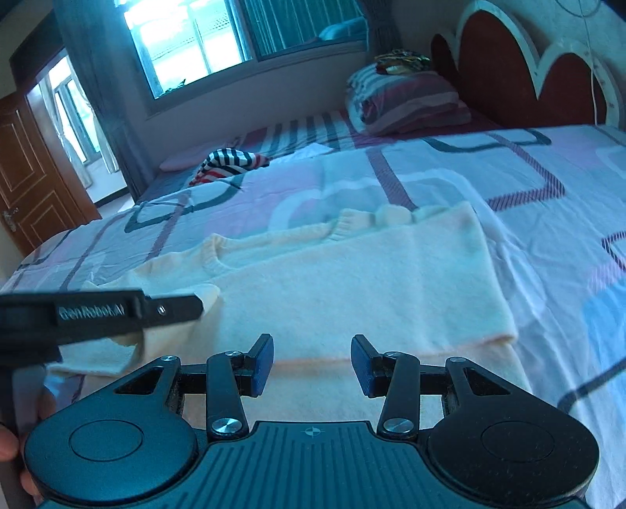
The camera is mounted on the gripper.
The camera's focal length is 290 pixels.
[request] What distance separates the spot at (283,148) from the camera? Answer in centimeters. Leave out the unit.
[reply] 134.1
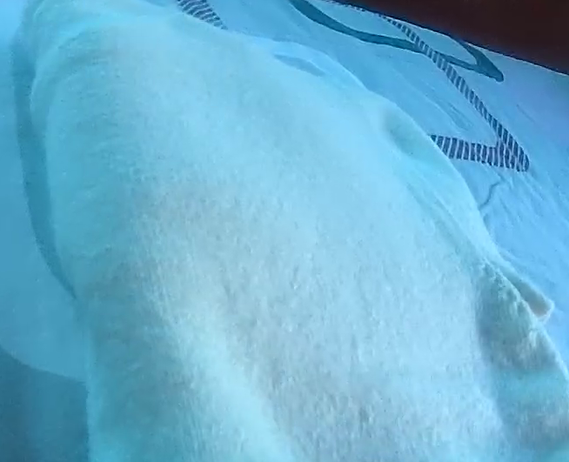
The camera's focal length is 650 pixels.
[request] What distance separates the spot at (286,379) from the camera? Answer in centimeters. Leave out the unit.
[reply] 15.6
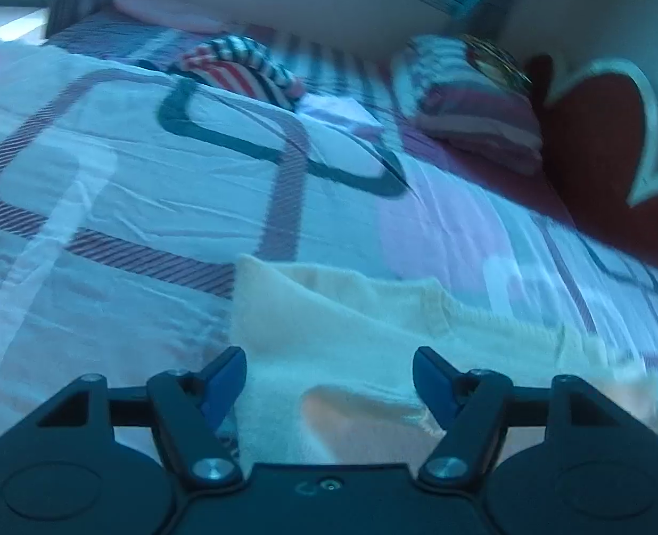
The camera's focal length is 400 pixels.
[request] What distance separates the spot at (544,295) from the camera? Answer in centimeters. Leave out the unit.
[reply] 35.5
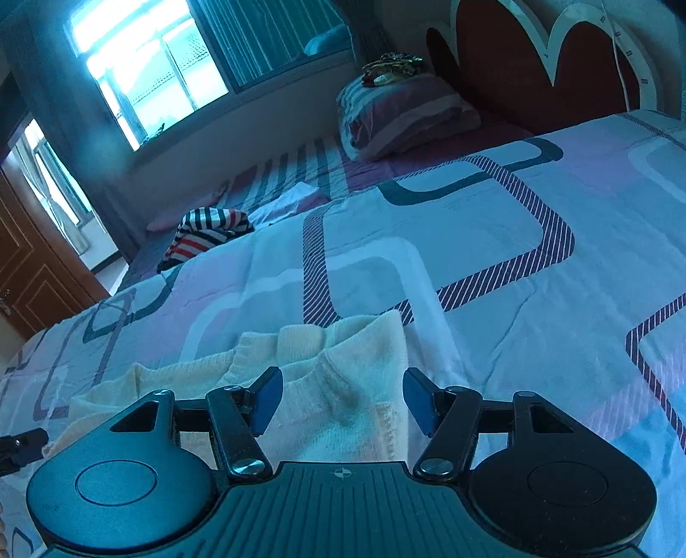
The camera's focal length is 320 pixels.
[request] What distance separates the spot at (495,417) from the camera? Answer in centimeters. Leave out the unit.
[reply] 8.0
